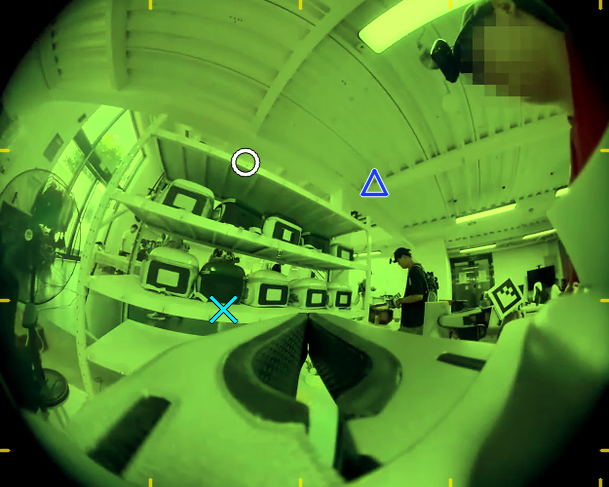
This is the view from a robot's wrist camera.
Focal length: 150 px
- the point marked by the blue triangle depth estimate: 2.252 m
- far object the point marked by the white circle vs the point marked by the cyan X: the point marked by the white circle
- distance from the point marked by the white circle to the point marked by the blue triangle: 2.202 m
